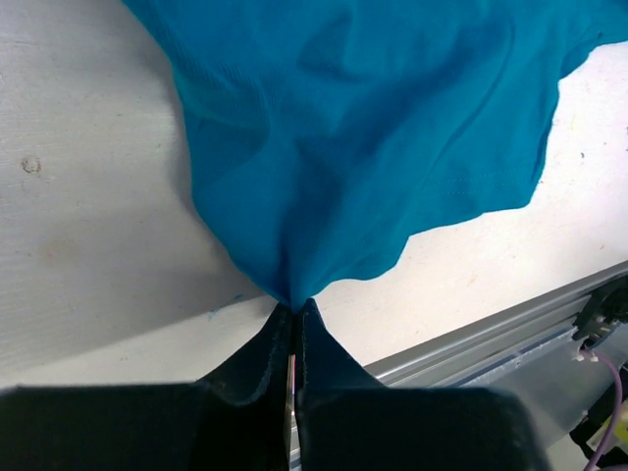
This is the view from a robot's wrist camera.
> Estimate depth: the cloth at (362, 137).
About 0.121 m.
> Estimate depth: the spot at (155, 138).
About 0.105 m.
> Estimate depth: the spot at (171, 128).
About 0.105 m.
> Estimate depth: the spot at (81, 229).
About 0.109 m.
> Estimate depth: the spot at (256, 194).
About 0.120 m.
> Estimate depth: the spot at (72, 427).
About 0.031 m.
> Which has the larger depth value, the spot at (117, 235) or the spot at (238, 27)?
The spot at (117, 235).
